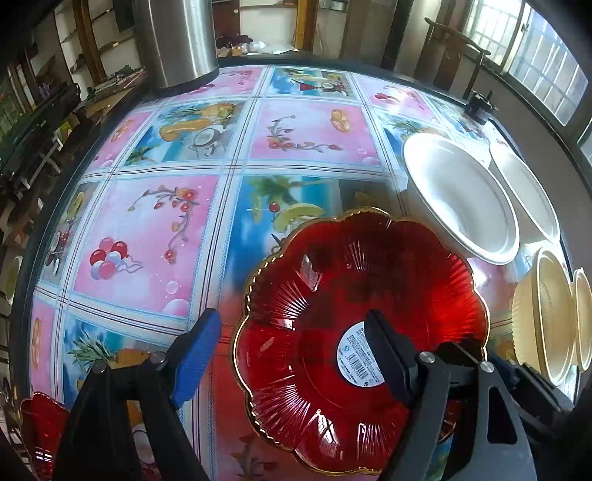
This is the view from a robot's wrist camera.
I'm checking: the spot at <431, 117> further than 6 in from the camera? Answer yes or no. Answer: Yes
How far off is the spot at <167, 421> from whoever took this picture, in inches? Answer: ~1.7 in
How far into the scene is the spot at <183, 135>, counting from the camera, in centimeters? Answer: ~21.4 cm
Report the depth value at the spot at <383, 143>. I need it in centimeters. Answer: ~22.0 cm
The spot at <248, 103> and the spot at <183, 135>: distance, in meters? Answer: ~0.095 m
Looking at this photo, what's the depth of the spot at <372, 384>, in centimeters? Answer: ~12.0 cm
